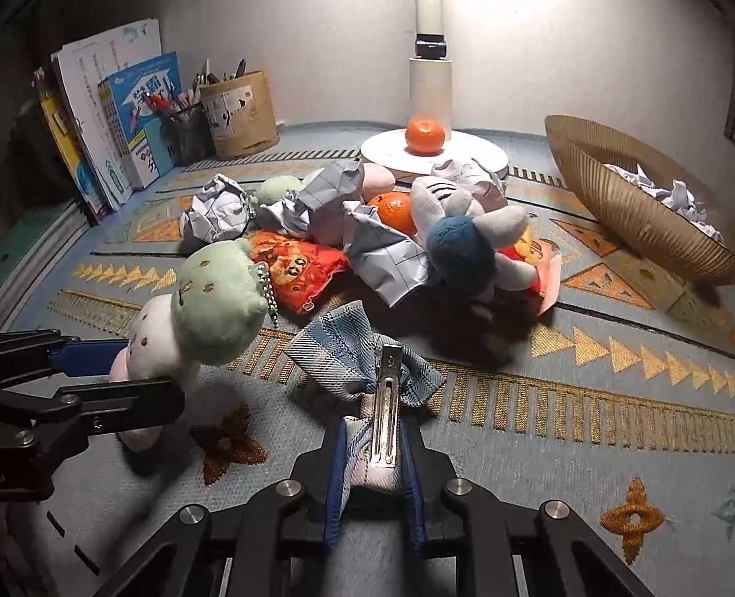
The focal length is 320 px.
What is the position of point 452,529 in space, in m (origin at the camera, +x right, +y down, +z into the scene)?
(0.021, 0.055, 0.060)

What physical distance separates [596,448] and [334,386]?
12.8 centimetres

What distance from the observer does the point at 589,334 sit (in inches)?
6.20

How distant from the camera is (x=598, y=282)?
0.188 meters

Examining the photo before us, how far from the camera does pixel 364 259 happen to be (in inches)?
6.28

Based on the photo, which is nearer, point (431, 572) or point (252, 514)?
point (252, 514)

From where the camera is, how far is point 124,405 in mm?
84

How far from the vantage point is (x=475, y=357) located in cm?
15.3

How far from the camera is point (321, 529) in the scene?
6.1cm

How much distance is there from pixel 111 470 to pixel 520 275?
232mm

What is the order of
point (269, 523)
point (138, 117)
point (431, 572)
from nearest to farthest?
point (269, 523) < point (431, 572) < point (138, 117)

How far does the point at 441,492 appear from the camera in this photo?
7.2 centimetres

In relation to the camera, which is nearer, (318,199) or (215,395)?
(215,395)

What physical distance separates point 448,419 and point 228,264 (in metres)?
0.110

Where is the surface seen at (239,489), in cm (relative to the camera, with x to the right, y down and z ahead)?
(-5.6, 8.1, 11.3)

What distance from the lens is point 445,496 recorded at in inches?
2.75

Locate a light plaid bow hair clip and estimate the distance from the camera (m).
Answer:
(372, 385), 0.126 m

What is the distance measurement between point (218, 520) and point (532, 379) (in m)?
0.147
